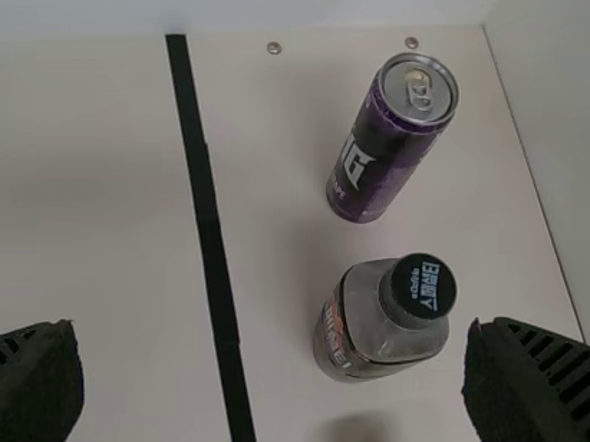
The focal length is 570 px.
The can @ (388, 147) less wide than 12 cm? Yes.
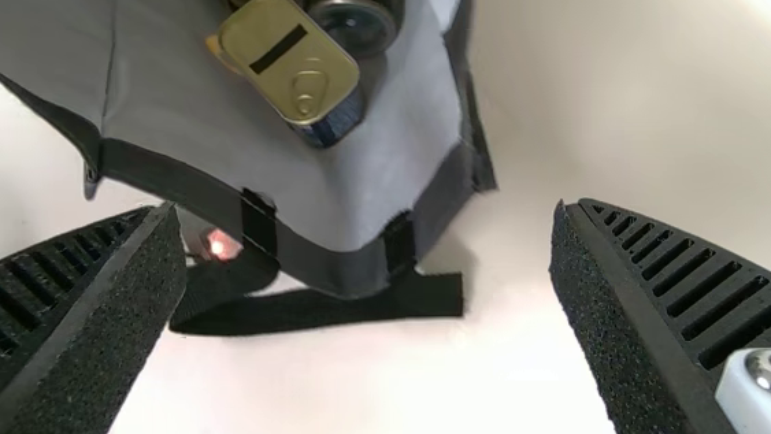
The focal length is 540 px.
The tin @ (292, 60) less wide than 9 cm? Yes.
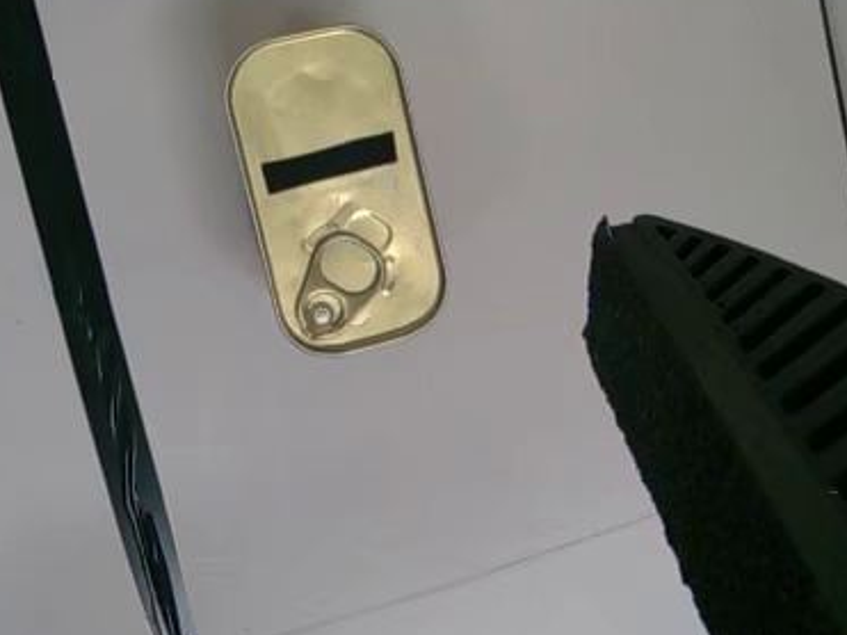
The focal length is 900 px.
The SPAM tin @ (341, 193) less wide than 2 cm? No.
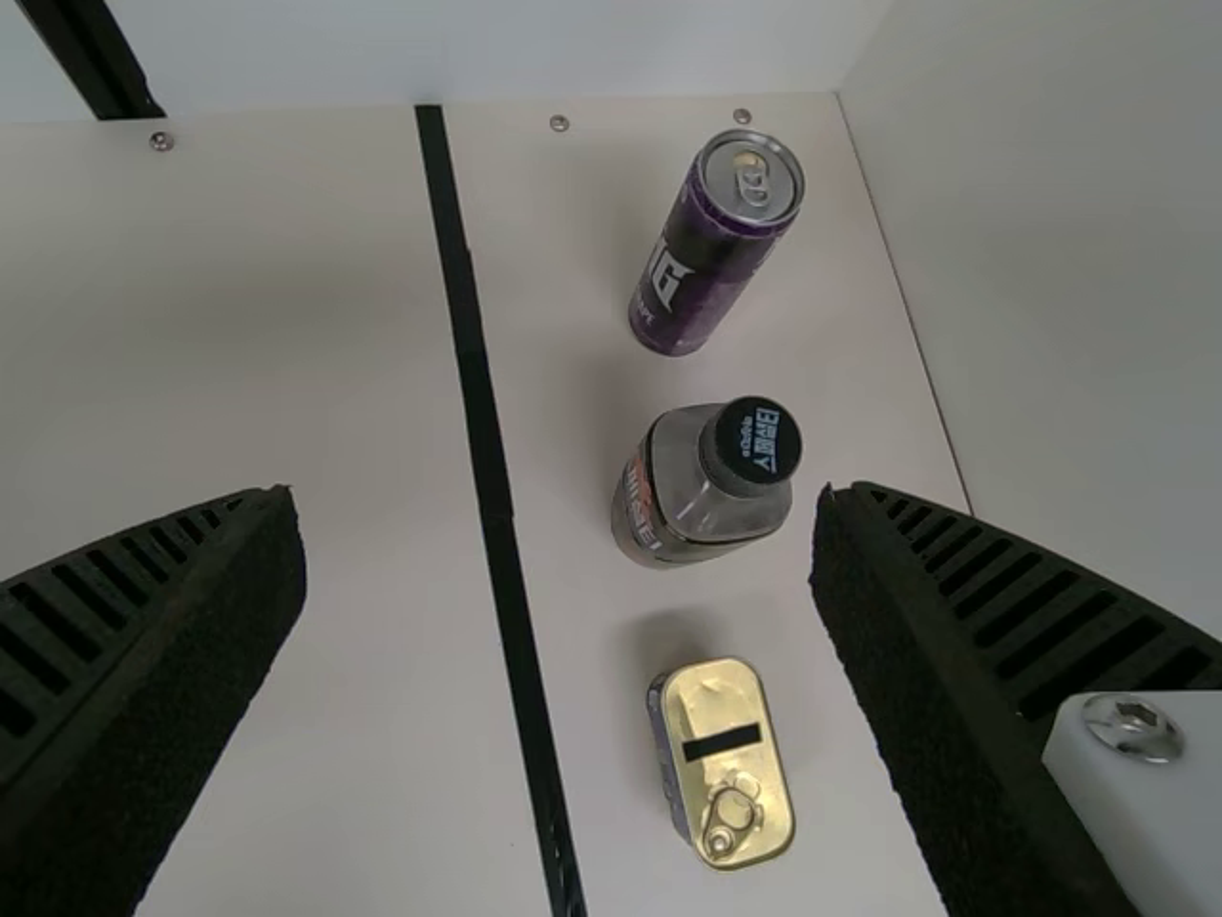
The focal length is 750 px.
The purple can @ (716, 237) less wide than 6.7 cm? Yes.
